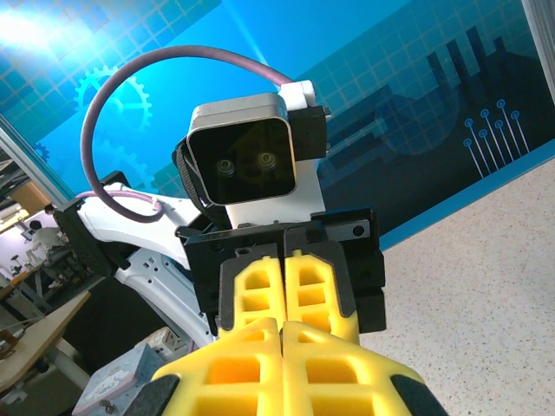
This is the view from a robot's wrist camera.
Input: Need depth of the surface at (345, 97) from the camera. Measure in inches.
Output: 27.7
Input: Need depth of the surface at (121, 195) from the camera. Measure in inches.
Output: 16.1
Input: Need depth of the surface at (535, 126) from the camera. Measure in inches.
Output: 28.9
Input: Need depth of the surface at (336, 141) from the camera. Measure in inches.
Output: 29.0
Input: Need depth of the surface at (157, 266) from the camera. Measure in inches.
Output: 18.8
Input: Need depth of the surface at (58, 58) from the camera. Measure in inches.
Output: 25.6
